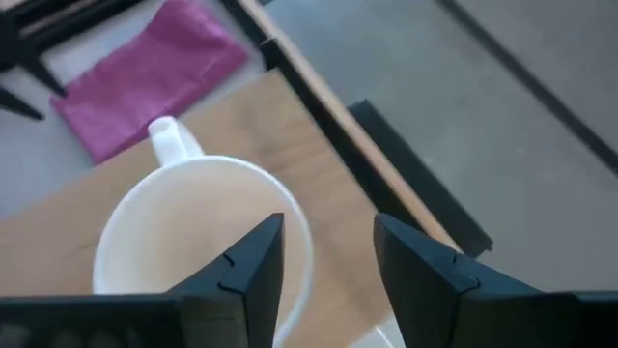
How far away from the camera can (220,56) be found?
0.416 meters

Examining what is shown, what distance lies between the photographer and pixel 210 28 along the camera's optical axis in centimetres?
41.4

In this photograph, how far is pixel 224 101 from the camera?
9.38 inches

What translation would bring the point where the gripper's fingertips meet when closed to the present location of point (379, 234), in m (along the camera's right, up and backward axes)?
(0.012, 0.000, 0.011)

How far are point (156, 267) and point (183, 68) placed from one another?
0.347m

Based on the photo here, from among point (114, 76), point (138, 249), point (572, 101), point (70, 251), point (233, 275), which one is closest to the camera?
point (233, 275)

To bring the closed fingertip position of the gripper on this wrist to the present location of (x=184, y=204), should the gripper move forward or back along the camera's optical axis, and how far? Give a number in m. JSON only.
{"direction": "forward", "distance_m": 0.030}

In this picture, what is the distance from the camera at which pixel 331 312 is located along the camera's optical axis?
0.206m

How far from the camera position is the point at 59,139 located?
0.389m

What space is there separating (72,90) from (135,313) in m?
0.465

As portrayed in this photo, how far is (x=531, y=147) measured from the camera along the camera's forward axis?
3.798 feet

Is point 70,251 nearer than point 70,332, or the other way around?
point 70,332

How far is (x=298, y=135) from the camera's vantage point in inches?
8.89

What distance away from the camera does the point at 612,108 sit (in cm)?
122.3

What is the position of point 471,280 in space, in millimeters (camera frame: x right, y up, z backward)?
(32, -21, -61)

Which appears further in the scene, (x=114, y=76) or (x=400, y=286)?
(x=114, y=76)

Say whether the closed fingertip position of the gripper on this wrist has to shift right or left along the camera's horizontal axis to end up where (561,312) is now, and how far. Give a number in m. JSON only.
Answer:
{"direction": "right", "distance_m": 0.020}

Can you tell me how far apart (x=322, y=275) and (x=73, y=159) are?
354 millimetres

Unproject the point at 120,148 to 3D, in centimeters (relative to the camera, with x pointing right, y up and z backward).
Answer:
(-22.9, 3.2, -37.9)

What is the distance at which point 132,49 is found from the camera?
16.21 inches

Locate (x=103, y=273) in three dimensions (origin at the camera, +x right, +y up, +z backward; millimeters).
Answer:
(-74, -35, -112)

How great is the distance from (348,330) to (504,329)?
174 mm

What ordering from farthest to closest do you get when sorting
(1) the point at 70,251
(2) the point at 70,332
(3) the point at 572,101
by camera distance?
1. (3) the point at 572,101
2. (1) the point at 70,251
3. (2) the point at 70,332

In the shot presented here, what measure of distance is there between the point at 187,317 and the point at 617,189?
156.3 centimetres

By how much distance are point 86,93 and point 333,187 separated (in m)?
0.358

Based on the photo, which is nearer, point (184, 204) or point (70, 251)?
point (184, 204)

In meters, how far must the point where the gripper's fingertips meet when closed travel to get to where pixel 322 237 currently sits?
0.113
